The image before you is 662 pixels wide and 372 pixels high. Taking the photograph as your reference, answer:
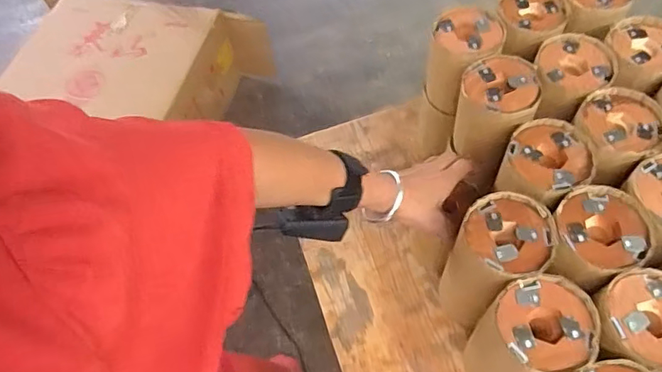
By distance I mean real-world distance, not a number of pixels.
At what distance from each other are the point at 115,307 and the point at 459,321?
0.522 metres

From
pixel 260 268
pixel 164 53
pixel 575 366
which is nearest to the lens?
pixel 575 366

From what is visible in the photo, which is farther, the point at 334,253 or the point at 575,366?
the point at 334,253

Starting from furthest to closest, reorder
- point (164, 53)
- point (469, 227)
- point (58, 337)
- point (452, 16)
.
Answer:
point (164, 53) → point (452, 16) → point (469, 227) → point (58, 337)

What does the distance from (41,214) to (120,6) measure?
1.330 meters

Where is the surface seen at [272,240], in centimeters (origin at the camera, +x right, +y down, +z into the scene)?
(-13.8, 13.0, 114.0)

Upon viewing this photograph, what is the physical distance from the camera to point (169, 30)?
4.050 ft

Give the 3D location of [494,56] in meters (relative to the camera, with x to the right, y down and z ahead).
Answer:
(0.190, -0.150, 0.557)

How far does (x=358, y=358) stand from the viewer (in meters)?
0.612

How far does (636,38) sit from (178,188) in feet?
1.849

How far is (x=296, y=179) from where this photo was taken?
15.21 inches

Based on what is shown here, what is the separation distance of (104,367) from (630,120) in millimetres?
545

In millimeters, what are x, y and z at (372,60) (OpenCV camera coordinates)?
(126, -378, 1448)

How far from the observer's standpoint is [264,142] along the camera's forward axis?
371 mm

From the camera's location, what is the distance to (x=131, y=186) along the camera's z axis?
23.8 cm

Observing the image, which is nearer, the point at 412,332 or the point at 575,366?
the point at 575,366

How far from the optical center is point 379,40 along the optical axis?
1.478 metres

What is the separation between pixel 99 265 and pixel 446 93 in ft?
1.748

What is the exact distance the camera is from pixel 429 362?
0.606 meters

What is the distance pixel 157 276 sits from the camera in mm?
247

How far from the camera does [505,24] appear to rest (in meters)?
0.588

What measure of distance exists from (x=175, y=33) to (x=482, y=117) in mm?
957

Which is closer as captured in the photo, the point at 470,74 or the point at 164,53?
the point at 470,74
